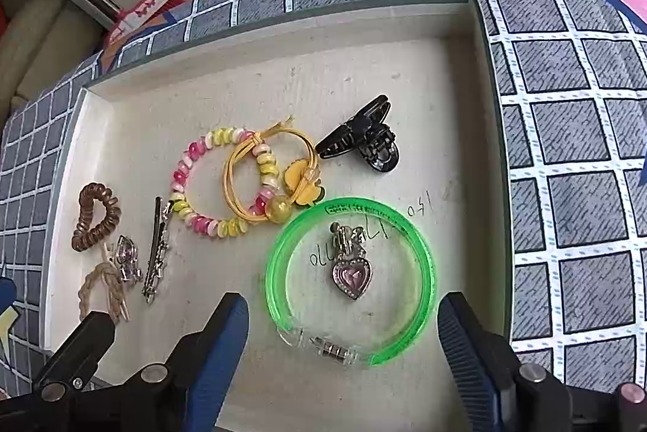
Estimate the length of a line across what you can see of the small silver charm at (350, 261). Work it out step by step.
True size ≈ 3.2 cm
Endpoints: (349, 226), (352, 298)
Apparent size = √((352 − 349)² + (298 − 226)²) = 72 px
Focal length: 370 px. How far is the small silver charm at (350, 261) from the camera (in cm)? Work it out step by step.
Distance = focal length × true size / apparent size = 370 × 3.2 / 72 = 16.4 cm
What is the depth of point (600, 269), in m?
0.137
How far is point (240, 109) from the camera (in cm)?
21.3
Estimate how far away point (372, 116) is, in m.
0.170
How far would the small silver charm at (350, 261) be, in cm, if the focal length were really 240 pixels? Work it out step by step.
Distance = focal length × true size / apparent size = 240 × 3.2 / 72 = 10.7 cm
